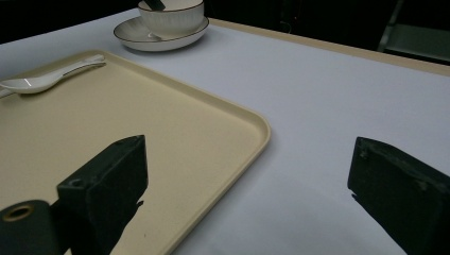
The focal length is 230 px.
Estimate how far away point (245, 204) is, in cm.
18.8
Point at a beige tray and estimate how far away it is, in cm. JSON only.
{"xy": [118, 102], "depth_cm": 29.7}
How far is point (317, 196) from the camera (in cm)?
19.0
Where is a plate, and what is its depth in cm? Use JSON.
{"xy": [132, 31], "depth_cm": 45.2}
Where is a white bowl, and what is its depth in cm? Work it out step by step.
Location: (174, 22)
Endpoints: (142, 19), (203, 19)
Span in pixels = 203 - 142 = 61 px
Physical span ≈ 10.3 cm
Distance from the camera = focal length × physical span / span in pixels = 230 × 10.3 / 61 = 38.8 cm
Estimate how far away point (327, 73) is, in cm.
33.6
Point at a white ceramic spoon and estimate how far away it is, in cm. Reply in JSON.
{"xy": [23, 85], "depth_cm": 32.5}
